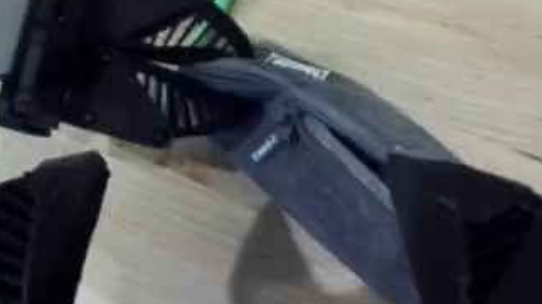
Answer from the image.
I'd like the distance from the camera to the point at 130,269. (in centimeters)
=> approx. 39.4 cm
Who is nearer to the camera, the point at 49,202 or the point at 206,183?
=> the point at 49,202
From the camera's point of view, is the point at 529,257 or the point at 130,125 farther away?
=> the point at 130,125
